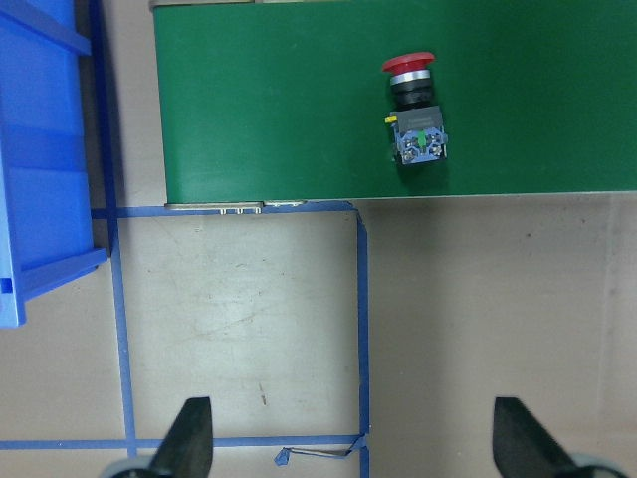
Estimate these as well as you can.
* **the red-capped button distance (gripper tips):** 10.7 inches
